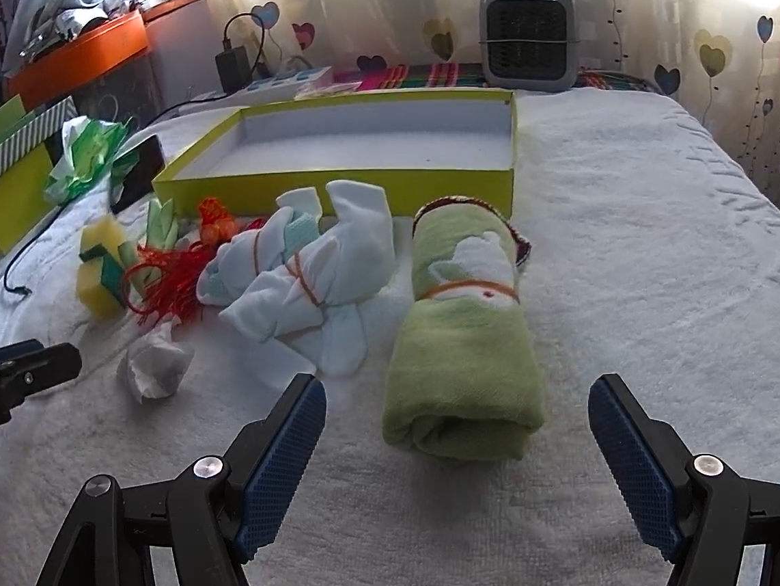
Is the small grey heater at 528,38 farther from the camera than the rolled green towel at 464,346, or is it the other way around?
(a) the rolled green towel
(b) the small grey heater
(b)
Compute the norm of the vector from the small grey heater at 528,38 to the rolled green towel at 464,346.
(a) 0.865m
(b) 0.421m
(b)
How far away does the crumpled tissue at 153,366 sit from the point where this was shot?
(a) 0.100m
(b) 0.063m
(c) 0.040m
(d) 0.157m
(d)
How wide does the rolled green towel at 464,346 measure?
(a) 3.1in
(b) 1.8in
(b)
